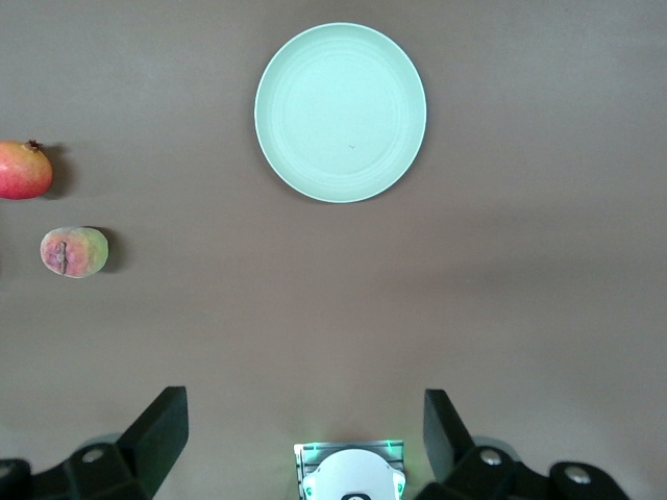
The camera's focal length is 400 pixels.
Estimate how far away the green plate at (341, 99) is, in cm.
51.7
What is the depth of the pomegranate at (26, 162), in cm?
52.4
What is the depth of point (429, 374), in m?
0.676
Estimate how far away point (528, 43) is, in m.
0.525
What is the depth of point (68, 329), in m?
0.648
